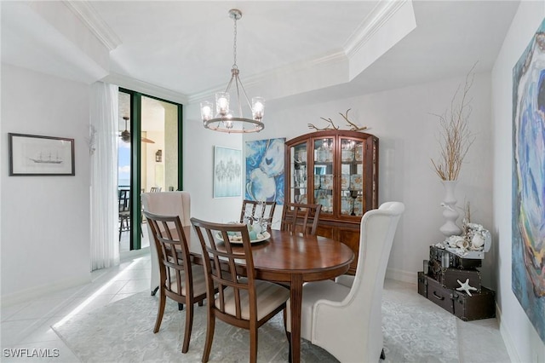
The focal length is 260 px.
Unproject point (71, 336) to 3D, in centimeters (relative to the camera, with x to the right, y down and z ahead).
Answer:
(-163, 126, 214)

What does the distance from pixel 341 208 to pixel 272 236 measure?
1266 mm

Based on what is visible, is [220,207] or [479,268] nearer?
[479,268]

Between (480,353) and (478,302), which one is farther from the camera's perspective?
(478,302)

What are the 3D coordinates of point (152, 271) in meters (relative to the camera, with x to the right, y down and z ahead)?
(-1.28, 0.96, 2.82)

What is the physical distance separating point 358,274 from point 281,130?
126 inches

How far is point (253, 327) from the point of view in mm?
1640

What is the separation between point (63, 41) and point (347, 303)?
3.11 meters

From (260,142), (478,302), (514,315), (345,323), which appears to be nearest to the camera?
(345,323)

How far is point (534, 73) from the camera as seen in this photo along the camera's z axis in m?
1.41

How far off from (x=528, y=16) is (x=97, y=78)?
13.0 ft

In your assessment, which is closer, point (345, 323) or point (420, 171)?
point (345, 323)

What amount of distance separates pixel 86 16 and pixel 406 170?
12.4 feet

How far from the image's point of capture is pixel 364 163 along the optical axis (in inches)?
129

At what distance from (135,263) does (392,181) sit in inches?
153

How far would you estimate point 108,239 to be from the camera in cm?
380

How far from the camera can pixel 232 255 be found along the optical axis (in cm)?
160

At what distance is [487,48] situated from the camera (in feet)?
7.62

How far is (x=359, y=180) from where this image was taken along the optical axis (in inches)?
131

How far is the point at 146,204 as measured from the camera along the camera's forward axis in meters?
2.67

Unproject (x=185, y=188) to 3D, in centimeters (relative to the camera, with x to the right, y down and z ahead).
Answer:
(-167, 14, 504)

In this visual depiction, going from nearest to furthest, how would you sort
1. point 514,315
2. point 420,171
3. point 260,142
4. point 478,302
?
point 514,315 → point 478,302 → point 420,171 → point 260,142

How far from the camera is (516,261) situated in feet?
5.66
